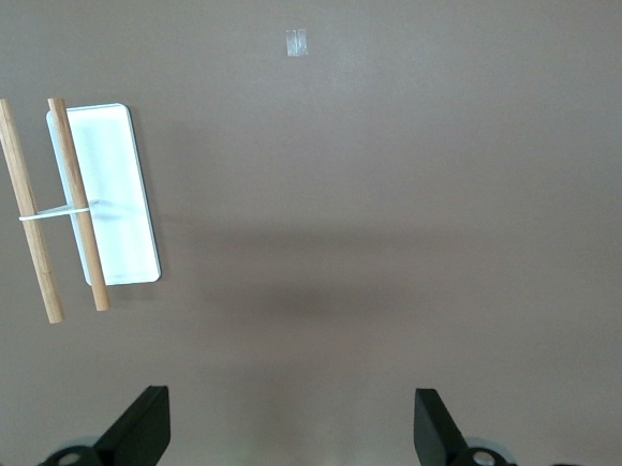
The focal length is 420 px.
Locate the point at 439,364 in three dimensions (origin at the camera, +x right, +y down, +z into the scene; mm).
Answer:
(189, 194, 604)

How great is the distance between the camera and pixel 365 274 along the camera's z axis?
578 mm

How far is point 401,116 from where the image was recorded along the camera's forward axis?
527 mm

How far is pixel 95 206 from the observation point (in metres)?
0.571

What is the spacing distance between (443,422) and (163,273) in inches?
21.03

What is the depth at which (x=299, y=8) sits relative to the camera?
0.504 m

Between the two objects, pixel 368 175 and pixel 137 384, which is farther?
pixel 137 384

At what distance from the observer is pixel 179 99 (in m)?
0.536

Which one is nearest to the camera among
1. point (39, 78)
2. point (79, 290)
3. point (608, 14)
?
point (608, 14)

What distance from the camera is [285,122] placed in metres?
0.536

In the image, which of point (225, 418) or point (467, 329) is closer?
point (467, 329)

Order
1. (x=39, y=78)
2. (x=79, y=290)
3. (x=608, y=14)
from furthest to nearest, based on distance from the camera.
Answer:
(x=79, y=290) → (x=39, y=78) → (x=608, y=14)

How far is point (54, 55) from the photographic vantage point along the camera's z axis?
53.3cm

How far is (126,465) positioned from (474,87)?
53.3 cm

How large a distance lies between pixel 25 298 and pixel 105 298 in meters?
0.213

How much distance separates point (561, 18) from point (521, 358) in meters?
0.452

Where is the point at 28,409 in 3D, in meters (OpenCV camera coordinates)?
(-0.448, 0.281, 0.659)

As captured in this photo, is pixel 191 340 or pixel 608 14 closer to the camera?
pixel 608 14

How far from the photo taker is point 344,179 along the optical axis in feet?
1.802

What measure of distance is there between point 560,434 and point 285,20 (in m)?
0.711

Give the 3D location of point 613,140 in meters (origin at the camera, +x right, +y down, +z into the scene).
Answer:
(0.386, -0.118, 0.519)

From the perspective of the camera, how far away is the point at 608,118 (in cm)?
51.3

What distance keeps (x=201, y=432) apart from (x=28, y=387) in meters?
0.278
